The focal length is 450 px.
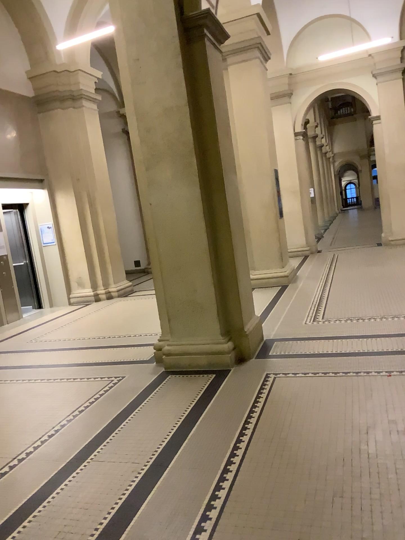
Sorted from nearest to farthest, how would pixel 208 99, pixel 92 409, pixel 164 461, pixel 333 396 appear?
1. pixel 164 461
2. pixel 333 396
3. pixel 92 409
4. pixel 208 99

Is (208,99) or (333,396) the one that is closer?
(333,396)

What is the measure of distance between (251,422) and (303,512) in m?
0.94

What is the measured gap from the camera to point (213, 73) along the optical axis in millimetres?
4254

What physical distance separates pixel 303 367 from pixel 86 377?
211 cm

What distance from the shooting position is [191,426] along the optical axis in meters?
3.07

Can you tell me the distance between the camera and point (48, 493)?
255cm

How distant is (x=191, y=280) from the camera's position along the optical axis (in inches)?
168

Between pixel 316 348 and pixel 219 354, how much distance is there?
932 mm

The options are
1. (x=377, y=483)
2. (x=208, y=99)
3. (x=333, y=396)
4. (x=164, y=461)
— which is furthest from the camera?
(x=208, y=99)

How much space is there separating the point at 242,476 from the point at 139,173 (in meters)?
2.89

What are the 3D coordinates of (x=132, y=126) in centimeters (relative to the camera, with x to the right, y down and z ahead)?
(-65, -131, 426)

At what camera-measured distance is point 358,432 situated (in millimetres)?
2668

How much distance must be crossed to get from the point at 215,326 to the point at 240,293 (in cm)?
42

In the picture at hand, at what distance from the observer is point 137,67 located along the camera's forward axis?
4.11 meters

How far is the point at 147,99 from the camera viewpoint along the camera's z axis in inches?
163

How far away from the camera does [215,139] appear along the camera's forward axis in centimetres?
420

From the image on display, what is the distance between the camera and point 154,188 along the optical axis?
4.25m

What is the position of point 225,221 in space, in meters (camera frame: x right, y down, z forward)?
(0.23, -0.41, 4.30)

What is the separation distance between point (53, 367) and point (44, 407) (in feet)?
3.83

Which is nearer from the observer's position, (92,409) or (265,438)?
(265,438)

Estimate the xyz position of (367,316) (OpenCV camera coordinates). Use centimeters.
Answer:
(184, 58, 497)

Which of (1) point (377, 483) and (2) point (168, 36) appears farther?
(2) point (168, 36)
